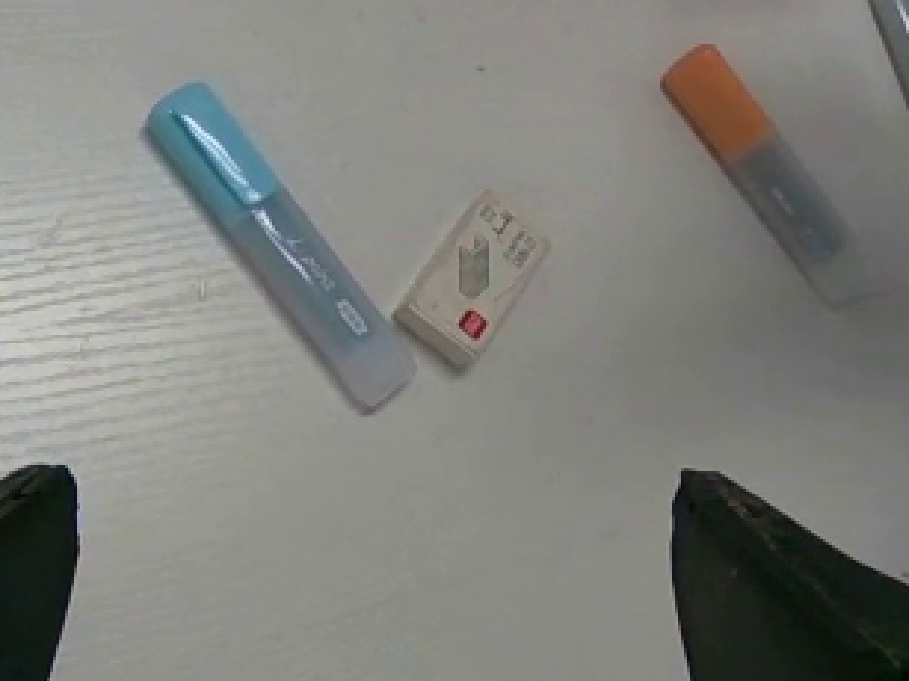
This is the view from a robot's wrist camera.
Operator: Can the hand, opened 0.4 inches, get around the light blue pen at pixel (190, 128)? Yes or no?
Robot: No.
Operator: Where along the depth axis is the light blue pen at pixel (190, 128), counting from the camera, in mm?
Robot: Approximately 362 millimeters.
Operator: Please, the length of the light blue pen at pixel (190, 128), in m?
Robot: Approximately 0.118 meters.
